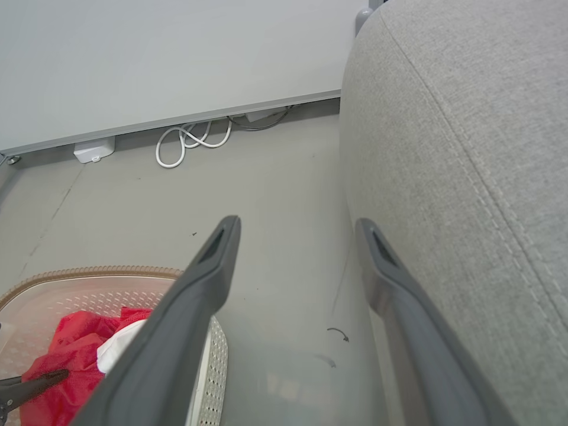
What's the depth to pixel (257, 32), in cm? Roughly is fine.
57
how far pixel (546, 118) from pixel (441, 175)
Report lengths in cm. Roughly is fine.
6
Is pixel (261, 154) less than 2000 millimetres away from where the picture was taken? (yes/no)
yes
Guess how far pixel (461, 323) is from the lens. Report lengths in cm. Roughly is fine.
13
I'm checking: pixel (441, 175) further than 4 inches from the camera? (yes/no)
yes
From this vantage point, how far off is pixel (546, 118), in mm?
132
